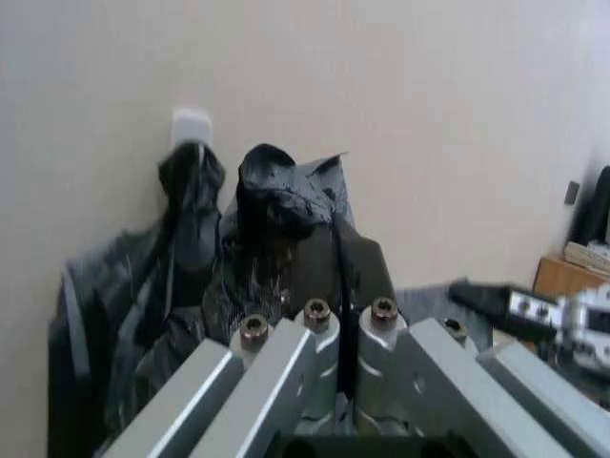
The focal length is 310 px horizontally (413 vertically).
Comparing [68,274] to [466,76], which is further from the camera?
[466,76]

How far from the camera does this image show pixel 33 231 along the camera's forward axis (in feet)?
1.057

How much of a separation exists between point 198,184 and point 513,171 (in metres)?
1.102

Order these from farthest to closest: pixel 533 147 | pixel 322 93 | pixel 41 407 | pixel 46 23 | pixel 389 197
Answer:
1. pixel 533 147
2. pixel 389 197
3. pixel 322 93
4. pixel 41 407
5. pixel 46 23

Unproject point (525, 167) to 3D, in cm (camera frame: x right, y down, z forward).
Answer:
(79.5, -17.6, 110.9)

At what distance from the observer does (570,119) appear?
1.115m

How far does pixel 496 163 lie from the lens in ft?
3.221

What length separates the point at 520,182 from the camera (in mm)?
1119

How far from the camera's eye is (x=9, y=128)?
0.295 metres

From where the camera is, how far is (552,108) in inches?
43.67

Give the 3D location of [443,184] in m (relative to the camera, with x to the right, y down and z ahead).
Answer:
(0.367, -0.095, 0.819)

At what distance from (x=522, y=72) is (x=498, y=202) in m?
0.314

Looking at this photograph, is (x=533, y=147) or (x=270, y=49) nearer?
(x=270, y=49)

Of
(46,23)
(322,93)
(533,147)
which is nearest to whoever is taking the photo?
(46,23)

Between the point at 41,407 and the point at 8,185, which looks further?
the point at 41,407

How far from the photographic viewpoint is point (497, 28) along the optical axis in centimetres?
81.1

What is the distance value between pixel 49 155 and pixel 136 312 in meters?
0.153

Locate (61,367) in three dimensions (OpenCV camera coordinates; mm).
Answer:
(-251, 104, 309)

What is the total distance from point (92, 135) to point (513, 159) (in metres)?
1.183

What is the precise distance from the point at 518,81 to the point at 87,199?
3.700 feet

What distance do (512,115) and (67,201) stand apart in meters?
1.148

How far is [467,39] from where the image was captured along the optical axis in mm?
743

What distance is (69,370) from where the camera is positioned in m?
0.309
